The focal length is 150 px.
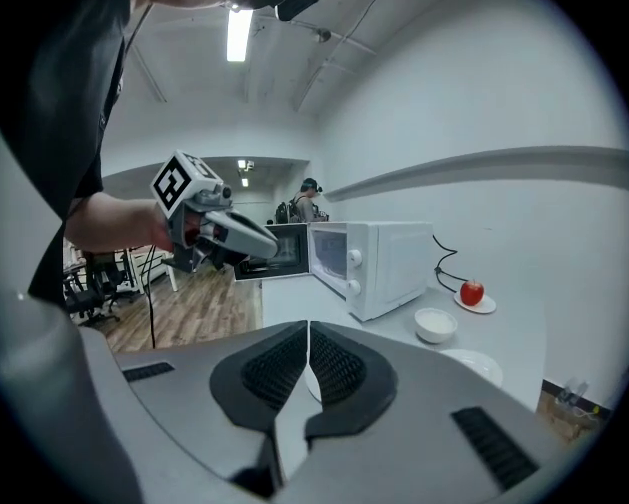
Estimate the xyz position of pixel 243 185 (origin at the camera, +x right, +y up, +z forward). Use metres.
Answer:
(-2.371, 2.225, 4.513)

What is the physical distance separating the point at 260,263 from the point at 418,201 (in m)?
1.468

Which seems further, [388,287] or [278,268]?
[278,268]

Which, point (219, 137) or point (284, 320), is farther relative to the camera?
point (219, 137)

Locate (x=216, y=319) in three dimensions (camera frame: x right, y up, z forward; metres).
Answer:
(-1.142, -0.797, 1.498)

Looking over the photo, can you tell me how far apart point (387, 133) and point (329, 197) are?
1.656 m

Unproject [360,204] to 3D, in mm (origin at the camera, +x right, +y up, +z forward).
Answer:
(658, 677, 2052)

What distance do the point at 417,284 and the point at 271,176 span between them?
5.265 m

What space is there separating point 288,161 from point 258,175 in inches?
95.57

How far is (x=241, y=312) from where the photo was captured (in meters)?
1.699

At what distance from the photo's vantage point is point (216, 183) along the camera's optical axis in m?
0.186

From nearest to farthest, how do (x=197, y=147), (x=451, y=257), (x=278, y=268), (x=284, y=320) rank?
(x=284, y=320) → (x=278, y=268) → (x=451, y=257) → (x=197, y=147)

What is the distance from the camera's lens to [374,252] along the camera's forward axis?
31.7cm

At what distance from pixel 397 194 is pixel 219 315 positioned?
2.490 m

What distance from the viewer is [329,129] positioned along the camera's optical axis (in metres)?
2.176

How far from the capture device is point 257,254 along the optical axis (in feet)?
0.611

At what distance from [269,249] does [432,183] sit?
1534mm

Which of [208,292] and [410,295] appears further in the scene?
[208,292]

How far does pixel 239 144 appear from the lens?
210.7 cm

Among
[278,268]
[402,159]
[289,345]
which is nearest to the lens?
[289,345]

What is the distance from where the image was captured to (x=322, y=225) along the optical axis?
56.9 centimetres

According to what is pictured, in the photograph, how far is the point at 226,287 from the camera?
7.950 feet

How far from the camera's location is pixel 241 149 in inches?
84.62
